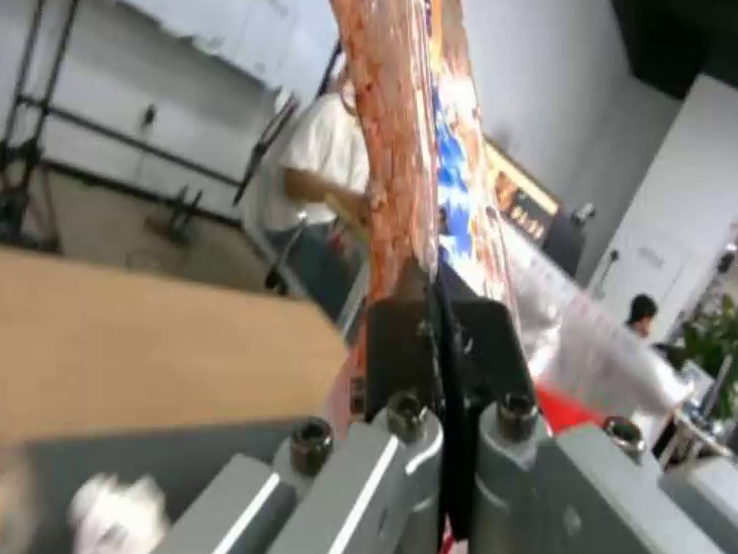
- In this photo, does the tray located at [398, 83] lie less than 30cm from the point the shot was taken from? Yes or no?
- yes
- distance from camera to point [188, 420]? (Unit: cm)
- I'd say 57cm.
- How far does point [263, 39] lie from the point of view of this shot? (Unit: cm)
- It's roughly 304cm from the lens.
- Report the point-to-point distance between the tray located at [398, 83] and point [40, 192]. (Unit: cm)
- Straight line: 282cm.
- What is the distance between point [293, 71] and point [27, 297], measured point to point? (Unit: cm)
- Roughly 291cm.
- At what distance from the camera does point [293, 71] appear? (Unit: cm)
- The depth is 330cm.
